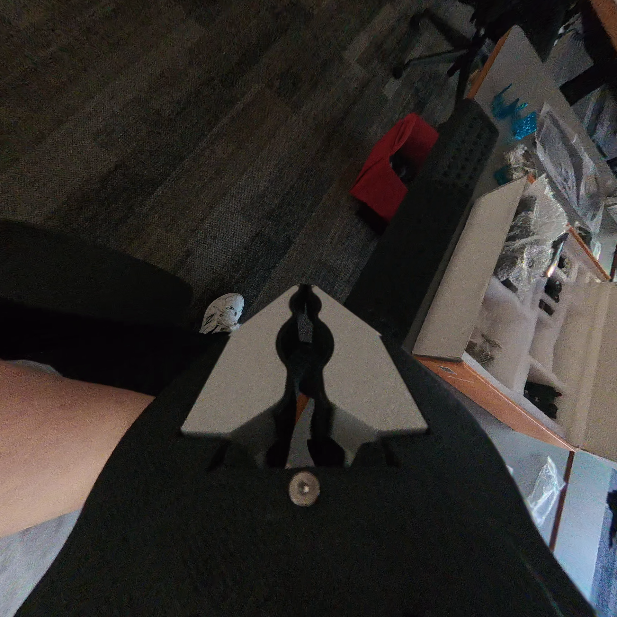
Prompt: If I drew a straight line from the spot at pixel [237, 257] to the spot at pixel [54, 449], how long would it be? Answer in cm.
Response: Straight line: 92.4 centimeters.

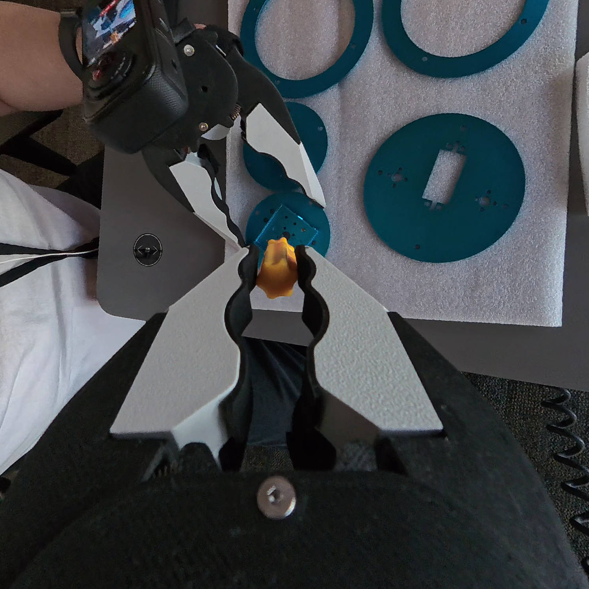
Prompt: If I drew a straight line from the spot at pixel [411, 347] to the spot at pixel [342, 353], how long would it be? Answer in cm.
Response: Straight line: 1.8 centimeters.

